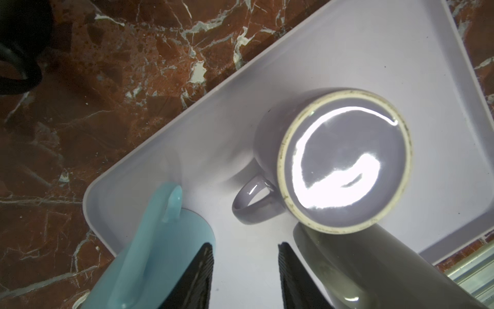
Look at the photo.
If the picture were gradually cropped from its right side, which of the mug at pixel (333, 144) or the handle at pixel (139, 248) would survive longer? the handle
For someone facing the lens head-on, which arm, right or left, would have to reach across their body to touch the handle? left
Which side of the mug do I nudge, left or right, so it ends up farther from the middle of the image? left
To crop the handle out of the photo while keeping the mug, which edge should you trim from: bottom or top? bottom
